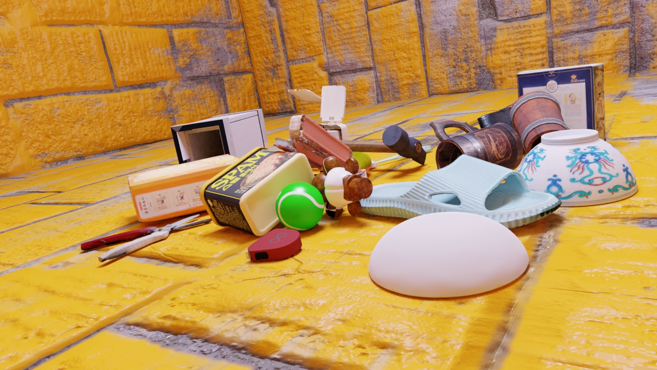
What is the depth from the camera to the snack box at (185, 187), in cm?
85.5
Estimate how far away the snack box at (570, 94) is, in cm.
85.4
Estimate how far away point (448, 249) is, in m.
0.430
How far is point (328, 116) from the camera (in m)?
1.043
